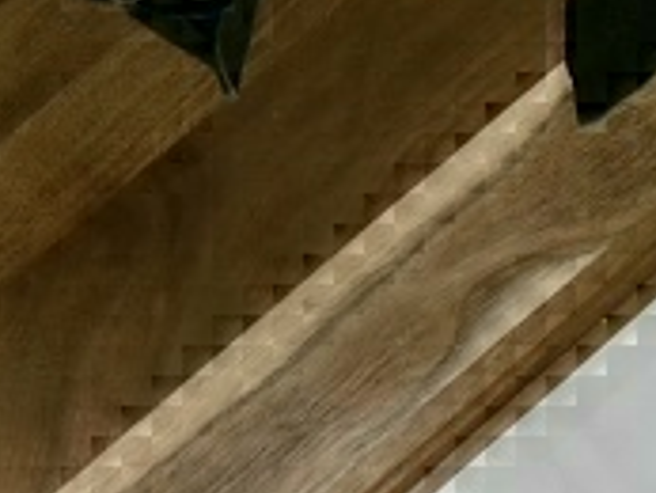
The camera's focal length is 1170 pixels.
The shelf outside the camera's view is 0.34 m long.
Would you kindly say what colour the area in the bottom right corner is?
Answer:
Pale grey or white.
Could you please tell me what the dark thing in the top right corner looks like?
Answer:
It is a dark, nearly black piece with a pointed lower end, possibly a gripper finger.
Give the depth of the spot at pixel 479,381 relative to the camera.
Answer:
around 0.44 metres
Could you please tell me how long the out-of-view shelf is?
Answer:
The out-of-view shelf is 0.34 m long.
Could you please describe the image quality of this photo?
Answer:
Blurry and low-resolution, with blocky, jagged edges.
